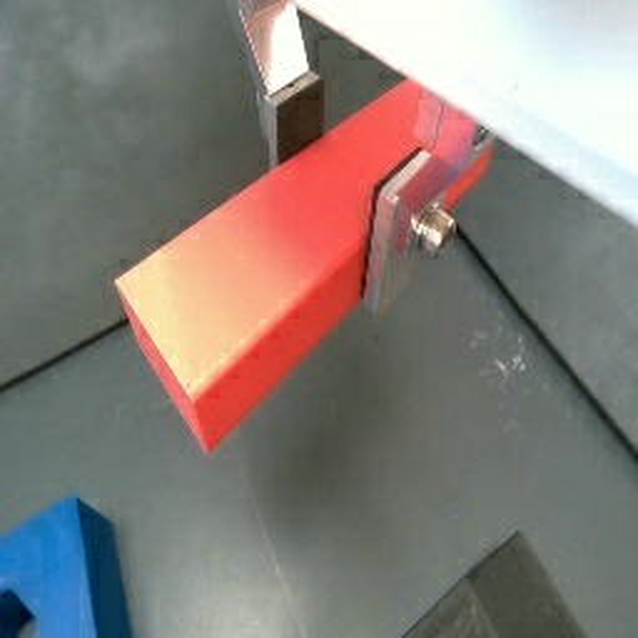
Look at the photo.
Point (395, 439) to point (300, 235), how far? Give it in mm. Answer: About 190 millimeters.
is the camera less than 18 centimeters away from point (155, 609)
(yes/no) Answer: No.
